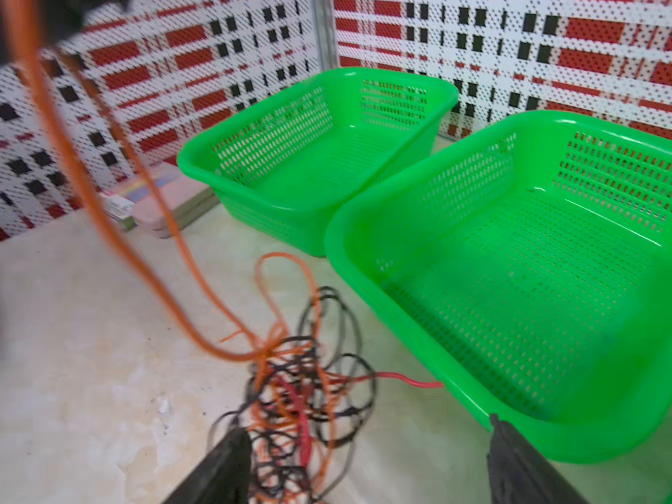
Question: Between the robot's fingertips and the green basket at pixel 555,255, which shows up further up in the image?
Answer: the green basket at pixel 555,255

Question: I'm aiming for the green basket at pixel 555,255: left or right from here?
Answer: right

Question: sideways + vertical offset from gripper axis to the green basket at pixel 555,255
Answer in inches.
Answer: right 8.6 inches and down 2.9 inches

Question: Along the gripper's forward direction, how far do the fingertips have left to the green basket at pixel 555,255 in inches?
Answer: approx. 11.4 inches

